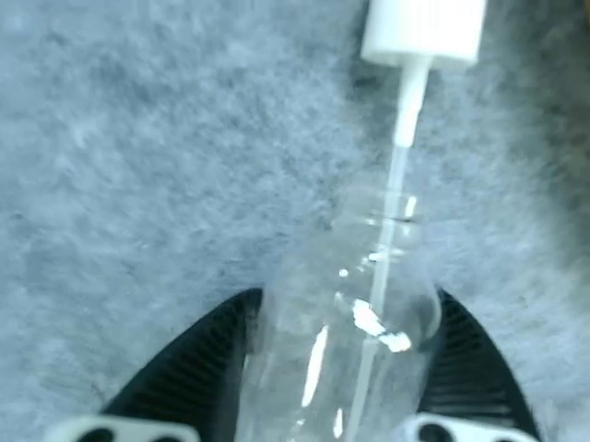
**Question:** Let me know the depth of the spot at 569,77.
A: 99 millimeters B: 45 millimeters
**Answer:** A

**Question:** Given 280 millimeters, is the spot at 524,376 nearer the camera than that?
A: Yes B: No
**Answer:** A

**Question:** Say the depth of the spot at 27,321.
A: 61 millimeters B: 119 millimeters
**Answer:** B

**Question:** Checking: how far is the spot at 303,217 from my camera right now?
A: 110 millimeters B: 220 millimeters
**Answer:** A

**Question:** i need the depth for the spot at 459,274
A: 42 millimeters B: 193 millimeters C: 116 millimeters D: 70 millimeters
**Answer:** C

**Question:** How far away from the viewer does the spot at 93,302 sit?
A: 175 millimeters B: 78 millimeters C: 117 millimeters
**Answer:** C

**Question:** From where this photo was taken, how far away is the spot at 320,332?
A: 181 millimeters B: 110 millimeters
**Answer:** B

